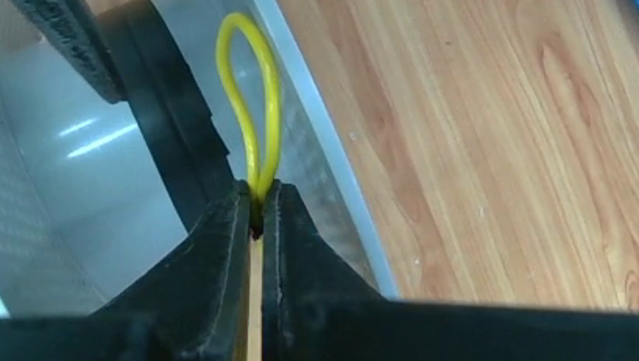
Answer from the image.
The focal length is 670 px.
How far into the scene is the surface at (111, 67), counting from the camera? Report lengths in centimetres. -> About 11.7 cm from the camera.
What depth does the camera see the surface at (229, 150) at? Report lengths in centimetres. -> It's roughly 17.6 cm from the lens.
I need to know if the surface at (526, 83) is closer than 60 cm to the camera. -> yes
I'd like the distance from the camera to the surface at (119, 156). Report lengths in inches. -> Approximately 6.6 in.
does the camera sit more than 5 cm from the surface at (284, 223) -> yes
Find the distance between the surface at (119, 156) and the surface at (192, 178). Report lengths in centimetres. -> Somewhere around 2.0 cm.
